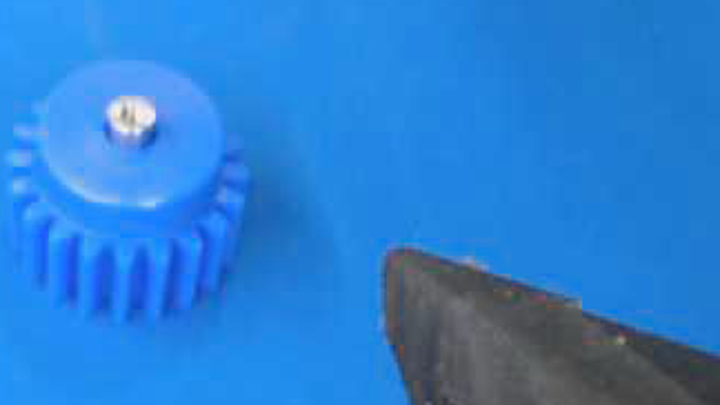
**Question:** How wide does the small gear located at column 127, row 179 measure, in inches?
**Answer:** 2.5 inches

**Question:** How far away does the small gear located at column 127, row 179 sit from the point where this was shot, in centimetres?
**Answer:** 36.1 centimetres

